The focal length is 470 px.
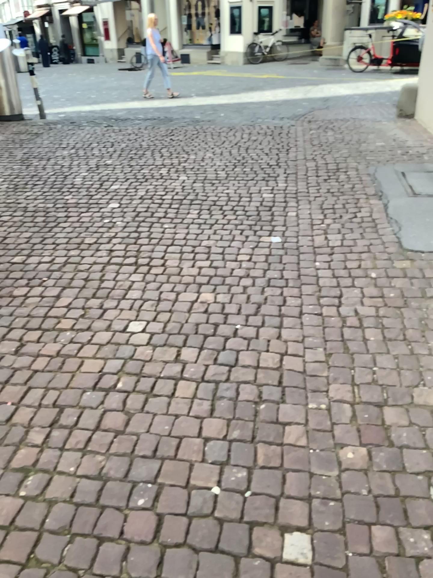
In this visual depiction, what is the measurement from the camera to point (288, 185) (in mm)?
4625

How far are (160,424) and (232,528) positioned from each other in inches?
21.9

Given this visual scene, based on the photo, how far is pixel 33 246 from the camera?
3.71 metres

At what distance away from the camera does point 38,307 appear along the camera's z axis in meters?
2.88

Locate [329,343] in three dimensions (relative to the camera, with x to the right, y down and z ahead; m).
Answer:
(0.58, 0.31, 2.41)

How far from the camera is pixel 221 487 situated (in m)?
1.68

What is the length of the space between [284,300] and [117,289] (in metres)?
1.06

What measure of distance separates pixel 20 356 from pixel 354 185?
3.37m

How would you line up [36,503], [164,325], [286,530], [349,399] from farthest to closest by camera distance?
1. [164,325]
2. [349,399]
3. [36,503]
4. [286,530]

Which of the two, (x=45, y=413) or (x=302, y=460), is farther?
(x=45, y=413)

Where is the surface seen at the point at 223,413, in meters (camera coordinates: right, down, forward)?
(0.03, 0.55, 2.01)

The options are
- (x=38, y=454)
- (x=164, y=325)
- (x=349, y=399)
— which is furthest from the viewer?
(x=164, y=325)

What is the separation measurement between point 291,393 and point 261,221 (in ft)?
6.70

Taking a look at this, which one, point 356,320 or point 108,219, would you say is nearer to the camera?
point 356,320

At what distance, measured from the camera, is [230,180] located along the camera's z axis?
15.8 feet

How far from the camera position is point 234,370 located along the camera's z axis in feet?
7.40

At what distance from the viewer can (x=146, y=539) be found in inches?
60.2

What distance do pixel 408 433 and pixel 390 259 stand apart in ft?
5.06

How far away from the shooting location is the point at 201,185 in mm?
4734

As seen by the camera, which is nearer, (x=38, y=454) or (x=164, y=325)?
(x=38, y=454)

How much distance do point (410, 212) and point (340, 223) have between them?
1.81ft

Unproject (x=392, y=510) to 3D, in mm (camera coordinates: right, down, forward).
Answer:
(587, 754, 1573)

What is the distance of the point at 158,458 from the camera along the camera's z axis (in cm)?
182
